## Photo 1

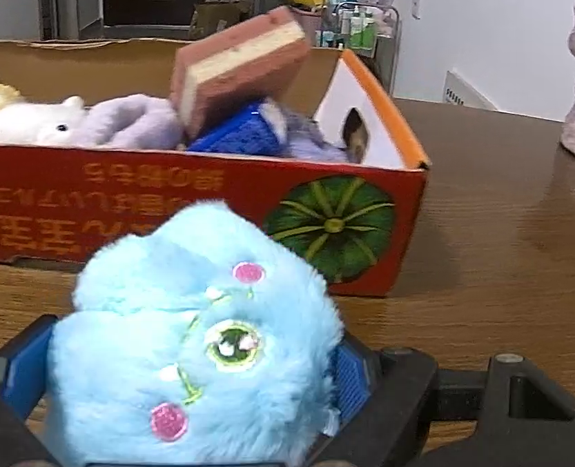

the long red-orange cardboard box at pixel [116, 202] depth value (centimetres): 21.2
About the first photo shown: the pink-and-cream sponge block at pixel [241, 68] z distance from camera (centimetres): 25.3
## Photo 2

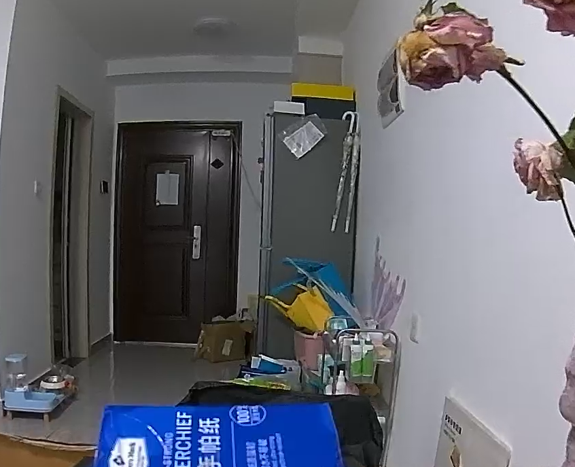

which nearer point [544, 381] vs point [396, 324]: point [544, 381]
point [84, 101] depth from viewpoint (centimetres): 381.6
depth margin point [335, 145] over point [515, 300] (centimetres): 192.8
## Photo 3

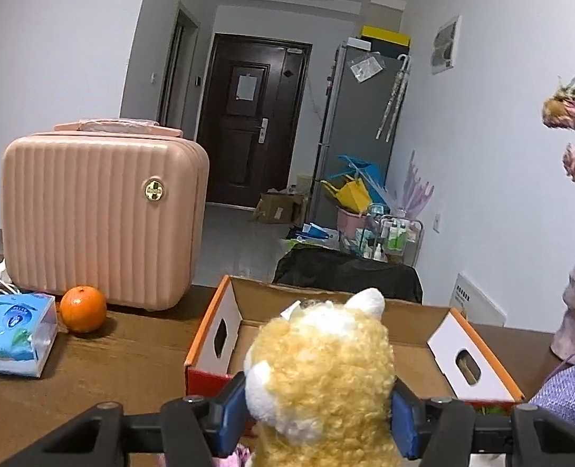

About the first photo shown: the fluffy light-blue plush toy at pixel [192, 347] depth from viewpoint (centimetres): 10.8
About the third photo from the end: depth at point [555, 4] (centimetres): 84.3
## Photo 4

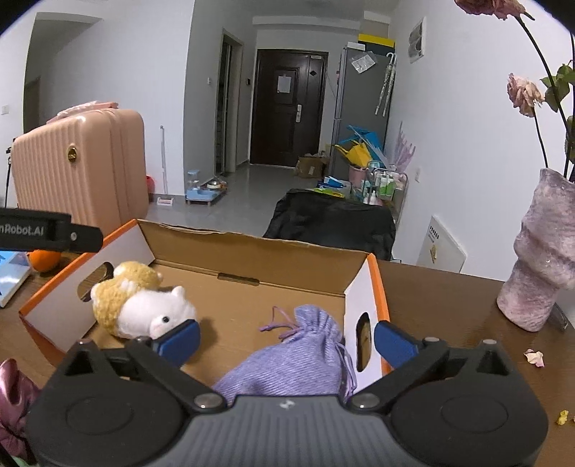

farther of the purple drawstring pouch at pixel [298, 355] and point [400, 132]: point [400, 132]
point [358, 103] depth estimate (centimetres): 230.4
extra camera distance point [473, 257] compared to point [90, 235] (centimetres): 65.2
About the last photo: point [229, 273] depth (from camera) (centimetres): 35.3
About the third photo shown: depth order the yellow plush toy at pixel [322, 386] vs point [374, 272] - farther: point [374, 272]
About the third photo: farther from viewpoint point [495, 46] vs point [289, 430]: point [495, 46]
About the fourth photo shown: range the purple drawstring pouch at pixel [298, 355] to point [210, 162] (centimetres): 331.3
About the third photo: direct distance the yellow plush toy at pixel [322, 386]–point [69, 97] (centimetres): 298.1
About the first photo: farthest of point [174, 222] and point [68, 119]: point [68, 119]
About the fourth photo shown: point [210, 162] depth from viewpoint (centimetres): 309.1
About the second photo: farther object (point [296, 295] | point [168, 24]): point [168, 24]
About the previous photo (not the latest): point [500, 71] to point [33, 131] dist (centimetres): 296.8
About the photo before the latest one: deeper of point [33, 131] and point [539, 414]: point [33, 131]
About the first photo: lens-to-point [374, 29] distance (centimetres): 173.7
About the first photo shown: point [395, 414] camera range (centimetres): 7.6
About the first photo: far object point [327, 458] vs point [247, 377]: point [247, 377]
